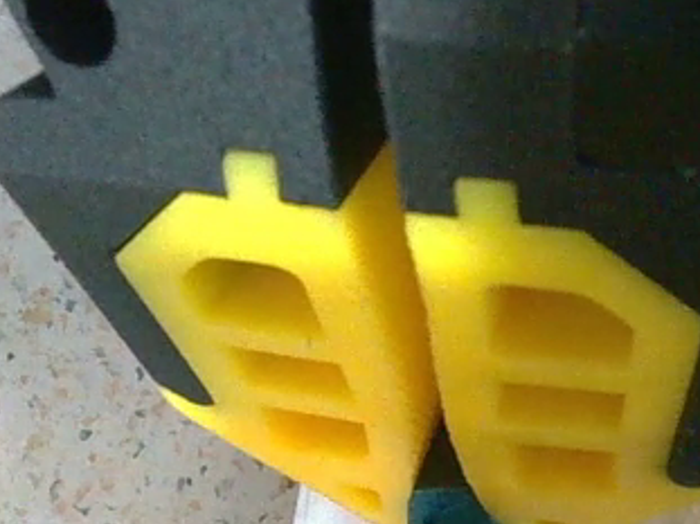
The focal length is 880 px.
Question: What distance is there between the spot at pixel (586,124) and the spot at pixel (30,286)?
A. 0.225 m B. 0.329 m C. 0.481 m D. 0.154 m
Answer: D

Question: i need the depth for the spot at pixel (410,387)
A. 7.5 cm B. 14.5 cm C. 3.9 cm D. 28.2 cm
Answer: A

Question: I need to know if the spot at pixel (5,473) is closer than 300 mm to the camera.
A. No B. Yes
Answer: B

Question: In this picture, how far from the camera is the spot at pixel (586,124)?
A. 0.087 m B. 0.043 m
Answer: B

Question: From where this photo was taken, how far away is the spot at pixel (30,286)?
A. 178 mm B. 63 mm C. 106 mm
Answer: A

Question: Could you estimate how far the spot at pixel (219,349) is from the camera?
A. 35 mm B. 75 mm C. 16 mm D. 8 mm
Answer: B

